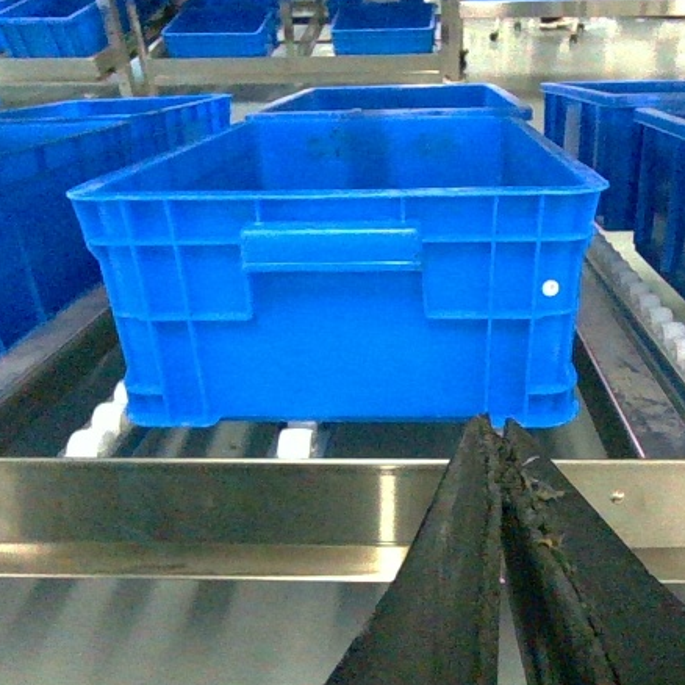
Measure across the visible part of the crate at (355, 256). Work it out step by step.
Actual size ~ 28.9 cm
Endpoints: (94, 256), (584, 256)
Size in the image = 584 - 94 = 490 px
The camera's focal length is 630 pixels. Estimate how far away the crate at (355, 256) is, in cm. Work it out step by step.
Depth = focal length * actual size / size in the image = 630 * 28.9 / 490 = 37.2 cm
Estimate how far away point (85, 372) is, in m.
0.55
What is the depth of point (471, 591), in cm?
6.4
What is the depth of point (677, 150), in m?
0.60
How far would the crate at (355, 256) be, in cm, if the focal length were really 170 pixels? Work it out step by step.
Depth = focal length * actual size / size in the image = 170 * 28.9 / 490 = 10.0 cm
